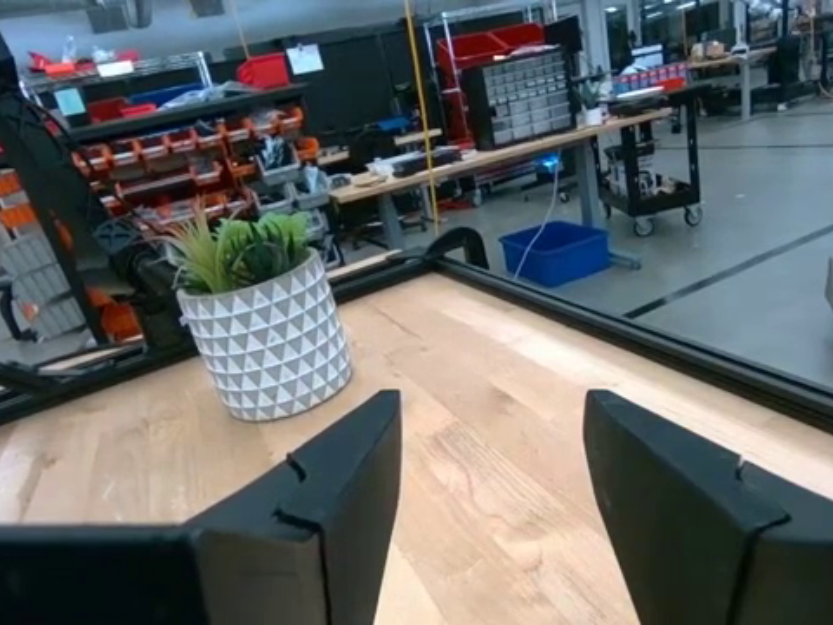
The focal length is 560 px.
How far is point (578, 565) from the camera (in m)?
0.286
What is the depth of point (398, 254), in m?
0.834
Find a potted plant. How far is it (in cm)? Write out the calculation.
Pixel: (257, 306)
Opposite edges: (230, 219), (292, 414)
Size in the image = √((292 − 230)² + (414 − 219)²) = 205 px
Physical size ≈ 17.8 cm
Distance = focal length × physical size / size in the image = 560 × 17.8 / 205 = 48.6 cm
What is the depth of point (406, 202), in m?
3.587
